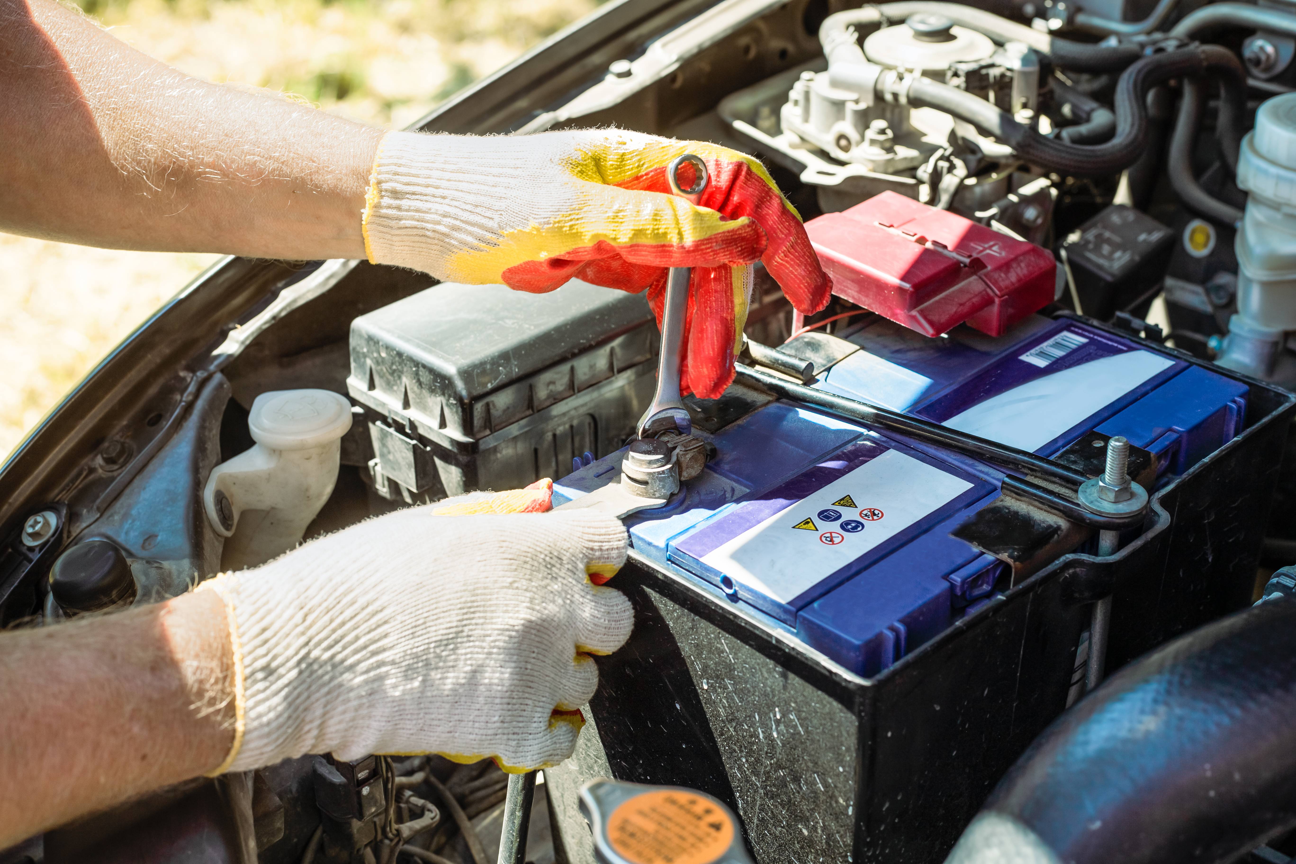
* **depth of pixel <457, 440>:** 773mm.
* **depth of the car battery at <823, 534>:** 652mm.
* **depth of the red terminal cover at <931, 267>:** 757mm.
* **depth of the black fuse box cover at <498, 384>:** 773mm.
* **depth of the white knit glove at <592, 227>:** 710mm.
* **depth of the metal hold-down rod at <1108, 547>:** 652mm.
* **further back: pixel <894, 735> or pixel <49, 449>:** Pixel <49, 449>.
